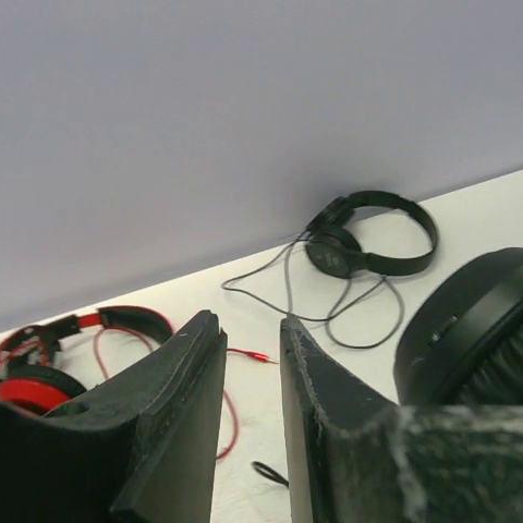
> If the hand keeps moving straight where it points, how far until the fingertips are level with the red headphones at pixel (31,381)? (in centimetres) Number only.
11.2
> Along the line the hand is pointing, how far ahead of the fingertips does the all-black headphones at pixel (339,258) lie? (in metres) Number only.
0.295
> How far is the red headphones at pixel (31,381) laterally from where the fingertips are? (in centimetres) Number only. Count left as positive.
21.6
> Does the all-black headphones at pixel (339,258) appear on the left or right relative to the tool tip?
right
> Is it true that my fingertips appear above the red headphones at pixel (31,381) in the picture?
yes
